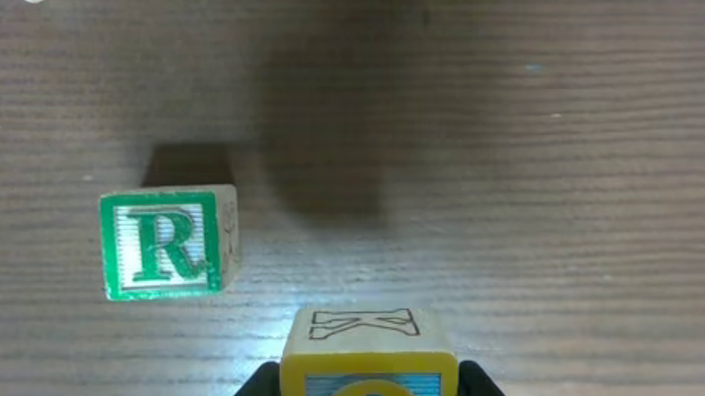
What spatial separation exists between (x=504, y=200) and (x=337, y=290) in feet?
0.206

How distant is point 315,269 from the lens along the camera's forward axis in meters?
0.162

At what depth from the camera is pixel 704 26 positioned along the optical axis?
0.538 ft

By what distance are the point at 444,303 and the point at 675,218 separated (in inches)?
3.35

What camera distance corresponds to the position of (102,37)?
0.152 meters

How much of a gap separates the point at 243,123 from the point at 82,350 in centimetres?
9.0

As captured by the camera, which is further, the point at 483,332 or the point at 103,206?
the point at 483,332

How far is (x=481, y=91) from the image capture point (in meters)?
0.161

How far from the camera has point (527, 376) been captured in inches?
6.69

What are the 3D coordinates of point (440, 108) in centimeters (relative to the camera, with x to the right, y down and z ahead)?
(2.8, -2.9, 16.0)

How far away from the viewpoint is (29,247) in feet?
0.510

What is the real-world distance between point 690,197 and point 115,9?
7.71 inches

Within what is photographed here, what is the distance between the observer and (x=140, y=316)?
15.9 centimetres

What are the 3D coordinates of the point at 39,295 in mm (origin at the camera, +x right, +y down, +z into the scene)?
(-99, 31, 157)

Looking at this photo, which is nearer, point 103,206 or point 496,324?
point 103,206

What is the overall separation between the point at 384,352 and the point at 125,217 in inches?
3.22

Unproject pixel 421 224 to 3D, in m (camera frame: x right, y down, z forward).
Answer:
(0.023, 0.009, 0.163)

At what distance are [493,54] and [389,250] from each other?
7.1 centimetres

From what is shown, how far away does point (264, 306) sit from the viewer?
0.162 meters

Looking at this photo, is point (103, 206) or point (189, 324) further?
point (189, 324)

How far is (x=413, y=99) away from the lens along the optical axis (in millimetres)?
160
